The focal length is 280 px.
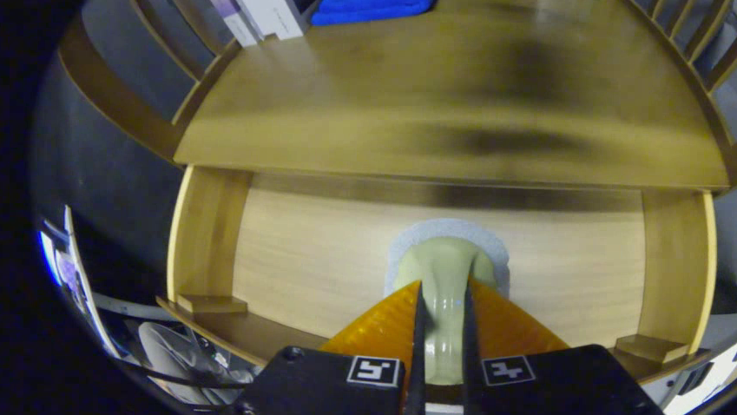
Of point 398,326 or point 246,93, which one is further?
point 246,93

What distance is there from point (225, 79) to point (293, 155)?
7.73 inches

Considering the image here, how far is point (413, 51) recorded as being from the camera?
0.202 metres

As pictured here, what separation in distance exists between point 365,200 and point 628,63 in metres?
0.325

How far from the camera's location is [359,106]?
0.645ft

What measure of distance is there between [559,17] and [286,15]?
0.302 meters

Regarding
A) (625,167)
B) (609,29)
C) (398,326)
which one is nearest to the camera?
(398,326)

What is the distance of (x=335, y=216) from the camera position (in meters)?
0.321

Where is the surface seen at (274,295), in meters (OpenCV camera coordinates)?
(-0.123, 0.125, 0.318)

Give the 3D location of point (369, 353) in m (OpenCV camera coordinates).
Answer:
(-0.004, 0.056, 0.081)

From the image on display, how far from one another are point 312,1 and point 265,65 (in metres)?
0.110

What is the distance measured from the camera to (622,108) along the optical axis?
13.1cm

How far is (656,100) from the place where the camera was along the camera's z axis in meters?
0.119

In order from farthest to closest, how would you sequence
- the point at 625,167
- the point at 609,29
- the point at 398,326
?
the point at 609,29 > the point at 625,167 > the point at 398,326

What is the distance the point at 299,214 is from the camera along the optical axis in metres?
0.338

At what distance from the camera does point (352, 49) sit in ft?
0.734

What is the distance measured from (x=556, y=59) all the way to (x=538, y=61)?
0.018 m

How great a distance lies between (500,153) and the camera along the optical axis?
0.507 ft

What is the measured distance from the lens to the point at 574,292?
0.210 m

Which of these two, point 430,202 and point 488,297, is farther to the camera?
point 430,202

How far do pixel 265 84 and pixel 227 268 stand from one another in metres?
0.266

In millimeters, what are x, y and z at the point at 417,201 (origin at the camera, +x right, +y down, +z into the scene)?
(51, -7, 294)

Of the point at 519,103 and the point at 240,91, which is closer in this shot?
the point at 519,103
